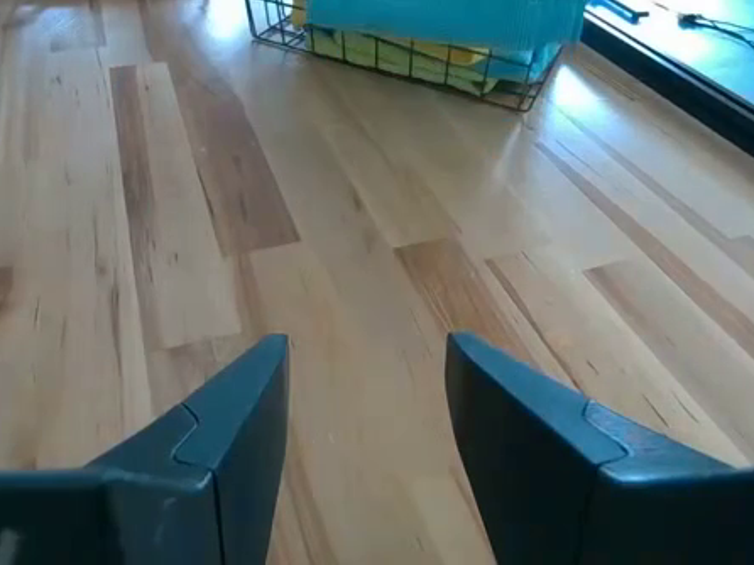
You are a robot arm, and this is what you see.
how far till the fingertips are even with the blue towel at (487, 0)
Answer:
321 millimetres.
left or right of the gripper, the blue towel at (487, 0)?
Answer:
Right.
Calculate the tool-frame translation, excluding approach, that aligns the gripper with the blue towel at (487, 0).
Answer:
101 millimetres right, 94 millimetres up.
